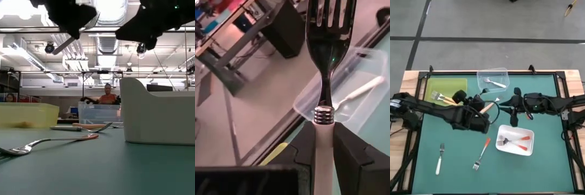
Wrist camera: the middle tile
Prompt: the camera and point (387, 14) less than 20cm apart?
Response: no

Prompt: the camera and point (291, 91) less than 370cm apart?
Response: yes

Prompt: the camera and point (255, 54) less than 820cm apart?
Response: yes

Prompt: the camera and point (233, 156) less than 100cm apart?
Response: no

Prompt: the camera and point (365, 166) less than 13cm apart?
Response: yes

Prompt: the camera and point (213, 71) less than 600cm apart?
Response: yes

